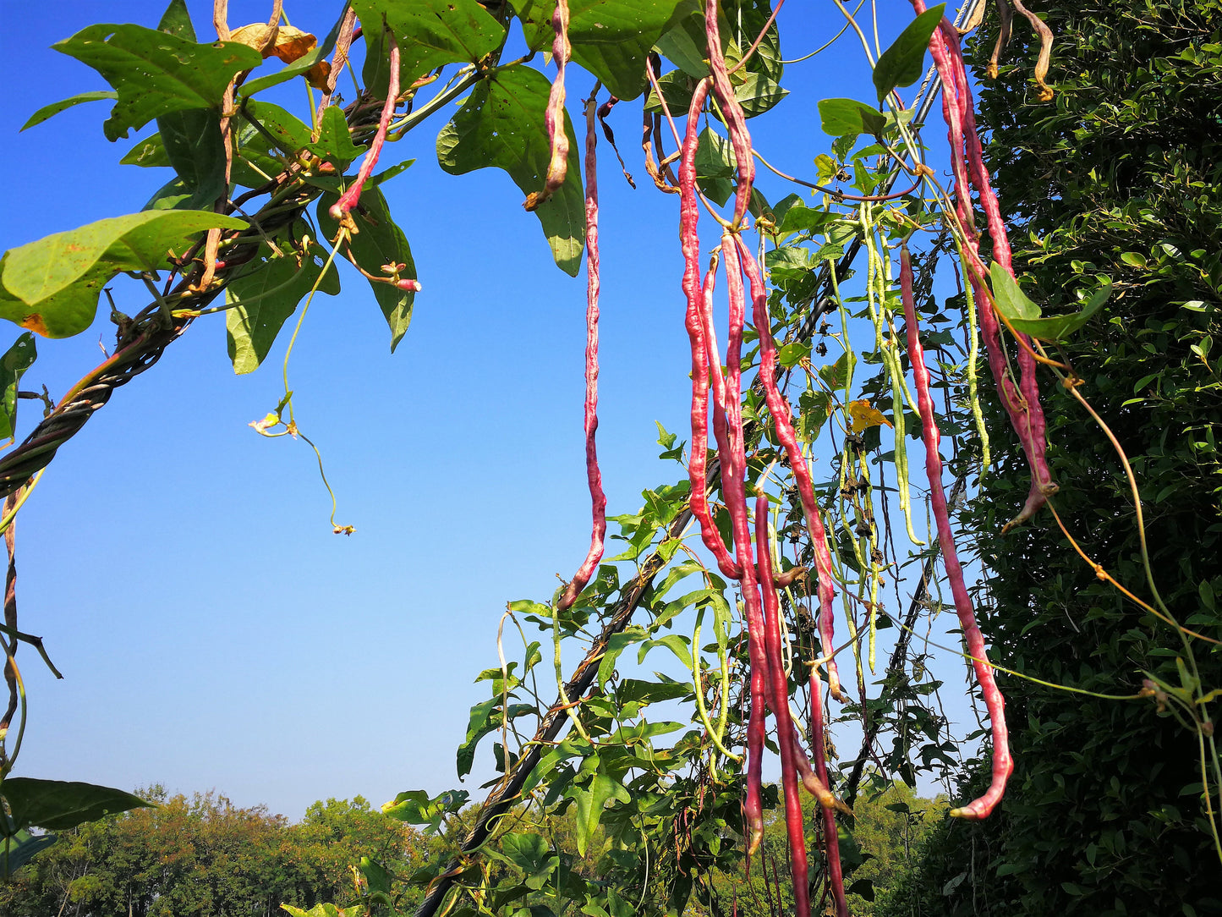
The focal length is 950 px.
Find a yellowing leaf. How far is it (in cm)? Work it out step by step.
Position in the image: (275, 41)
Opposite edges: (231, 33), (313, 46)
Size in pixels = √((313 − 231)² + (46 − 33)²) = 83 px
True size ≈ 5.4 cm
Depth = focal length × true size / size in pixels = 950 × 5.4 / 83 = 61.8 cm
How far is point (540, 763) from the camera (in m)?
0.826
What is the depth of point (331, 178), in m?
0.620
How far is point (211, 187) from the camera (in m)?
0.602
